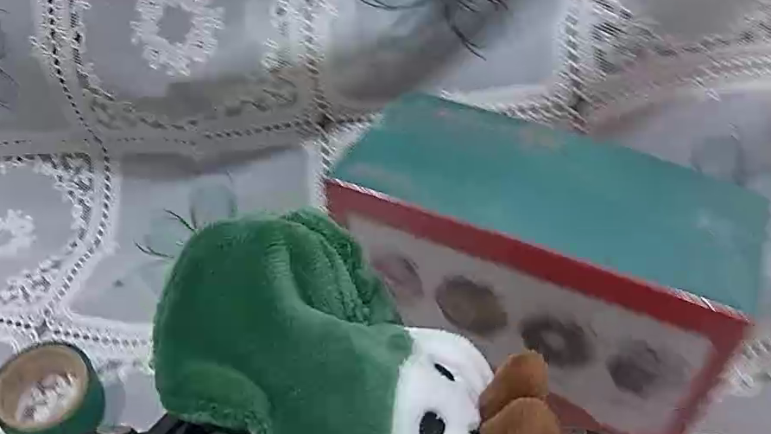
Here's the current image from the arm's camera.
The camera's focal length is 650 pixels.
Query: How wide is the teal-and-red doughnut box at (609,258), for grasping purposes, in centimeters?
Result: 8.2 cm
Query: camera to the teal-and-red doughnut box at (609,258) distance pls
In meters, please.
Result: 0.170 m
